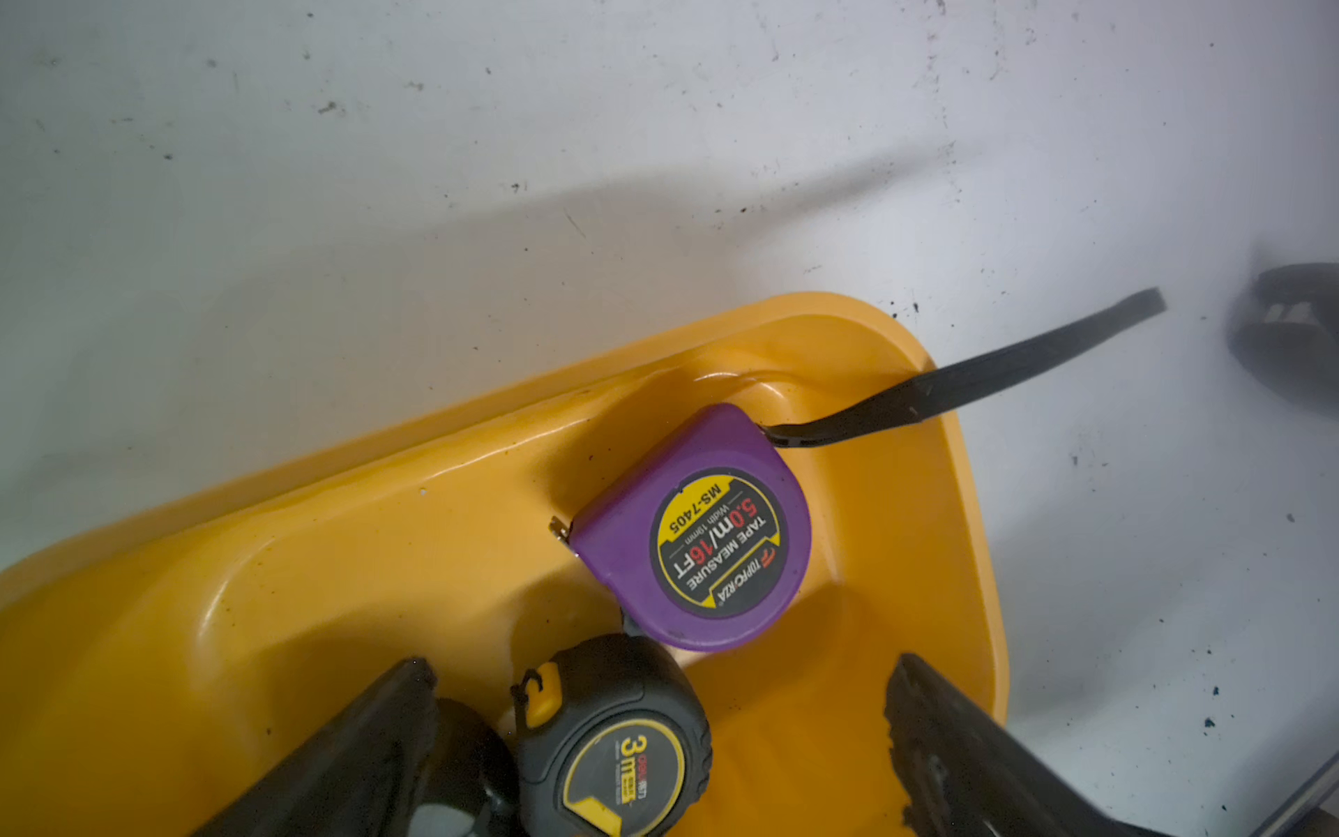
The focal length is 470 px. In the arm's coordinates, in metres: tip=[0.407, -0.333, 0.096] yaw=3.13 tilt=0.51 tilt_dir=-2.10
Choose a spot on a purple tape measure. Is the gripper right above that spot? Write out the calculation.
Purple tape measure: pixel (694, 536)
Spot straight below the gripper: (616, 580)
Offset right in the image: about 0.025 m
Offset up in the image: about 0.011 m
Image right, in the arm's axes = (cos(yaw), sin(yaw)) = (cos(3.13), sin(3.13)) = (-1.000, 0.012)
Image up, in the arm's axes = (-sin(yaw), cos(yaw)) = (-0.012, -1.000)
Move = offset right * image right + offset up * image up = 0.025 * (-1.000, 0.012) + 0.011 * (-0.012, -1.000) = (-0.025, -0.011) m
Target = tip + move = (0.407, -0.333) + (-0.025, -0.011) = (0.382, -0.344) m
Length of the move = sqrt((-0.025)^2 + (-0.011)^2) = 0.027 m
Lined up (within 0.02 m)? 0.027 >= 0.02, so no
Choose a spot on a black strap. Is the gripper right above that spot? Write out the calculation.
Black strap: pixel (941, 390)
Spot straight below the gripper: (616, 580)
Offset right in the image: about 0.084 m
Offset up in the image: about 0.054 m
Image right, in the arm's axes = (cos(yaw), sin(yaw)) = (cos(3.13), sin(3.13)) = (-1.000, 0.012)
Image up, in the arm's axes = (-sin(yaw), cos(yaw)) = (-0.012, -1.000)
Move = offset right * image right + offset up * image up = 0.084 * (-1.000, 0.012) + 0.054 * (-0.012, -1.000) = (-0.085, -0.053) m
Target = tip + move = (0.407, -0.333) + (-0.085, -0.053) = (0.322, -0.386) m
Length of the move = sqrt((-0.085)^2 + (-0.053)^2) = 0.100 m
Lined up (within 0.02 m)? 0.100 >= 0.02, so no
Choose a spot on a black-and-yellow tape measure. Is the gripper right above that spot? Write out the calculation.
Black-and-yellow tape measure: pixel (611, 719)
Spot straight below the gripper: (616, 580)
Offset right in the image: about -0.003 m
Offset up in the image: about -0.037 m
Image right, in the arm's axes = (cos(yaw), sin(yaw)) = (cos(3.13), sin(3.13)) = (-1.000, 0.012)
Image up, in the arm's axes = (-sin(yaw), cos(yaw)) = (-0.012, -1.000)
Move = offset right * image right + offset up * image up = -0.003 * (-1.000, 0.012) + (-0.037) * (-0.012, -1.000) = (0.003, 0.037) m
Target = tip + move = (0.407, -0.333) + (0.003, 0.037) = (0.410, -0.296) m
Length of the move = sqrt(0.003^2 + 0.037^2) = 0.037 m
Lined up (within 0.02 m)? 0.037 >= 0.02, so no
